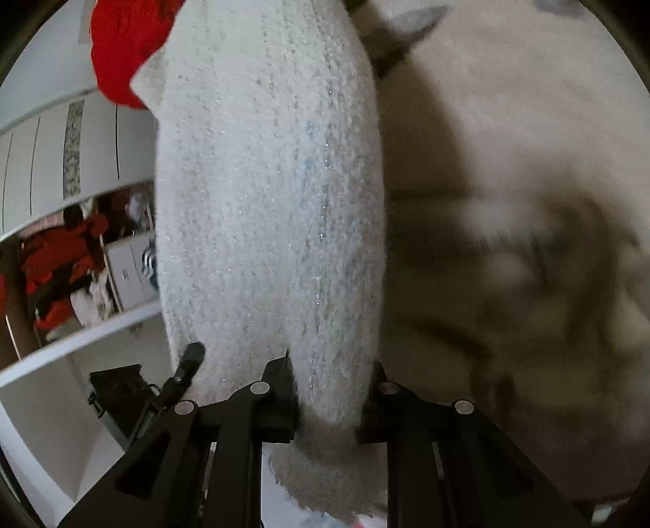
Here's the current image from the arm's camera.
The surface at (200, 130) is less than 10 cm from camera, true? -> no
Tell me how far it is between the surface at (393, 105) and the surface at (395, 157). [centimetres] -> 4 cm
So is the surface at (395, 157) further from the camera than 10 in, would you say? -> no
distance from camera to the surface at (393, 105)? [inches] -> 5 in
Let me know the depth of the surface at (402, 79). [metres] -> 0.12 m
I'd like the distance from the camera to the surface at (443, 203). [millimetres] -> 129 mm
